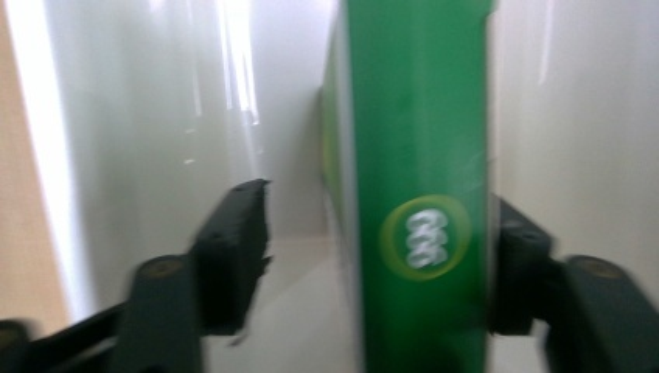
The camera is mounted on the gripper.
### Compute the depth of the carton seen at column 415, row 193 in camera coordinates. Use inches. Format: JSON
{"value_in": 2.5}

### What's the camera depth reading for the point at column 638, row 27? Use inches. Format: JSON
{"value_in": 7.6}

### What's the camera depth reading for the point at column 39, row 66? Use inches. Format: JSON
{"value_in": 7.4}

### Estimate the distance between the camera and the point at column 451, row 306. Use inches. Format: JSON
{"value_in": 2.6}

### Please tell me the depth of the point at column 109, row 67 as seen from the camera. Use inches. Format: JSON
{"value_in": 7.5}

### Order the point at column 386, row 179 and the point at column 219, row 72 by distance to the camera: which is closest? Format: JSON
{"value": "point at column 386, row 179"}

